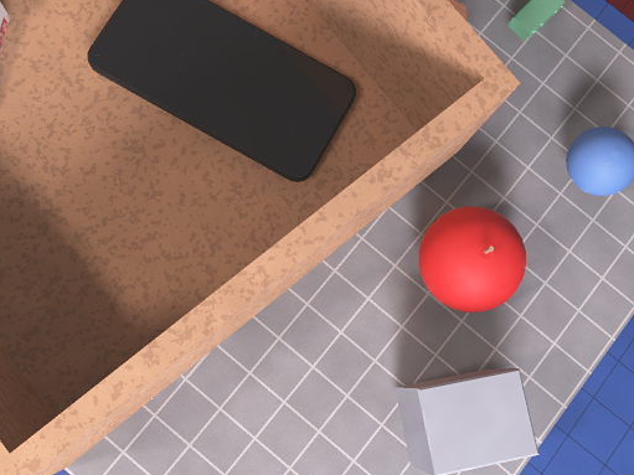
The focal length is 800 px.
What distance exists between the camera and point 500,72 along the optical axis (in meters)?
0.388

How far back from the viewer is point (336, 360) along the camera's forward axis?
47.6 cm

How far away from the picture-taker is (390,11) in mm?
423

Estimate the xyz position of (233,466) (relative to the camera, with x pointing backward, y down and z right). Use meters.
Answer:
(-0.460, 0.132, -0.048)

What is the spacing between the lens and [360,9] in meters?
0.451

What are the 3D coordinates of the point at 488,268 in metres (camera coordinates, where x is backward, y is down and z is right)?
(-0.436, 0.017, 0.094)

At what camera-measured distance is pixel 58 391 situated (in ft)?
1.497

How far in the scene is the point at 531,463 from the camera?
47.5 centimetres

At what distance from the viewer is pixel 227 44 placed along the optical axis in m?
0.493

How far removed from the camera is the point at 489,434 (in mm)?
410

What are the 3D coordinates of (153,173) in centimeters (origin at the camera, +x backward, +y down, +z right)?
(-48.3, -3.9, -9.9)

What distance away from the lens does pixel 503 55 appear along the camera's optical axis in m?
0.520
